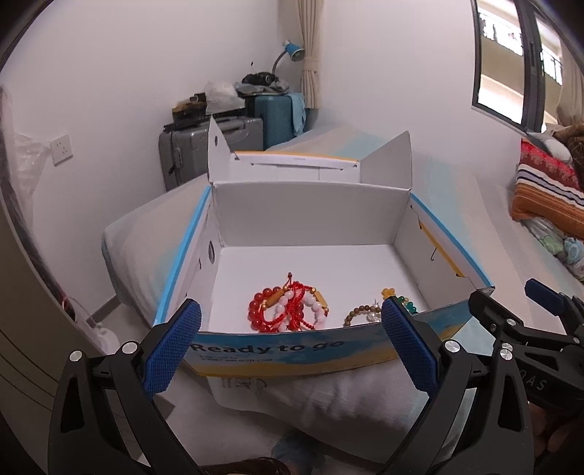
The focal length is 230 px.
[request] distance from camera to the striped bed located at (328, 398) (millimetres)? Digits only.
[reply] 221
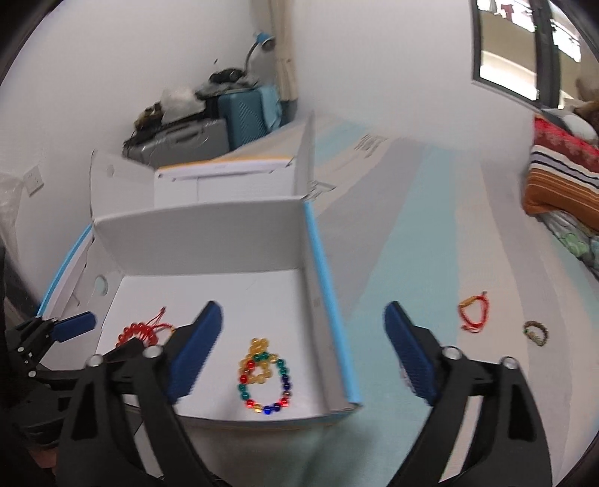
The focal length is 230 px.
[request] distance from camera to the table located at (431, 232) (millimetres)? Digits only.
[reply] 443
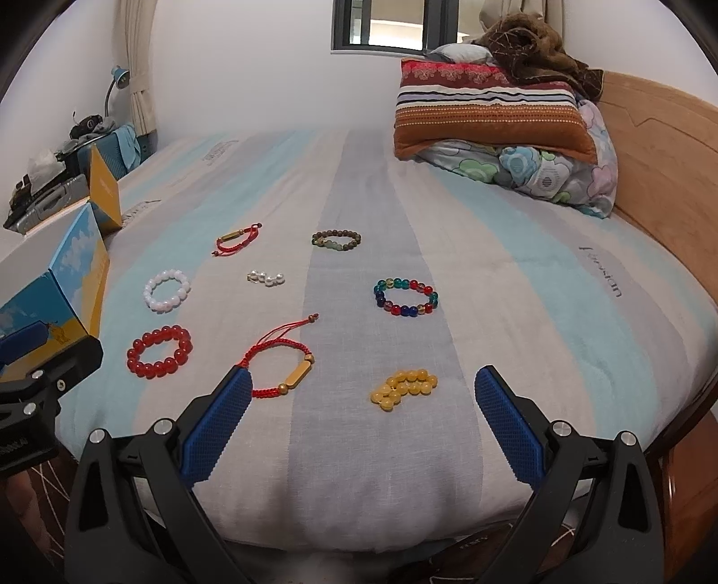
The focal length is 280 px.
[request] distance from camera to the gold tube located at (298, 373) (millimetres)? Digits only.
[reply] 217
